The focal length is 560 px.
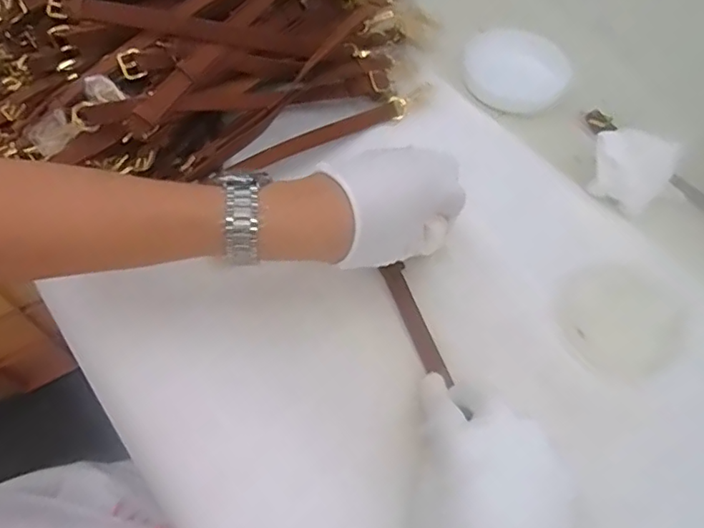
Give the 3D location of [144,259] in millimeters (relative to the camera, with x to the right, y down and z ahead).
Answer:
(-139, -3, 372)

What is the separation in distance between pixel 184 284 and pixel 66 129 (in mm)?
165

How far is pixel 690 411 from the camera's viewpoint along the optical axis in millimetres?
434

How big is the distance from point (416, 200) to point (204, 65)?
0.747ft

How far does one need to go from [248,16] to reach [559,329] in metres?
0.39

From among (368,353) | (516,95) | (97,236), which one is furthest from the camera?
(516,95)

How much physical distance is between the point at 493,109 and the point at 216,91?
0.939 feet

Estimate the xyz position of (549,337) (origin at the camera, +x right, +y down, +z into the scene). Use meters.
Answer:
(0.163, 0.061, 0.460)

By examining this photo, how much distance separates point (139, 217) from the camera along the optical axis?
1.134ft

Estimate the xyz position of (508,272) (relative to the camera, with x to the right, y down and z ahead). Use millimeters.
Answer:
(137, 7, 489)

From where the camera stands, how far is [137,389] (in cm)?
41.0

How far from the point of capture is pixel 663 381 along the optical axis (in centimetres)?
44.5

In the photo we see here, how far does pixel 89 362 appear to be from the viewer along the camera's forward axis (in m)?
0.41

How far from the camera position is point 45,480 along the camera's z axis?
0.42m

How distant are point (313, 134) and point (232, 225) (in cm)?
19.9

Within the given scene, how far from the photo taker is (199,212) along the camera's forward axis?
1.171 feet

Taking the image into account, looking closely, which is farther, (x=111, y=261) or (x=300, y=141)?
(x=300, y=141)

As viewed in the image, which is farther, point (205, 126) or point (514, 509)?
point (205, 126)

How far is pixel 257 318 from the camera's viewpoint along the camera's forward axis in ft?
1.43

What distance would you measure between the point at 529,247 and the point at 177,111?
0.33 meters

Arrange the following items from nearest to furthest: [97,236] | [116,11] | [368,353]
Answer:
[97,236], [368,353], [116,11]

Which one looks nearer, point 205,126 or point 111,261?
point 111,261

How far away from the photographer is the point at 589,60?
0.64 m
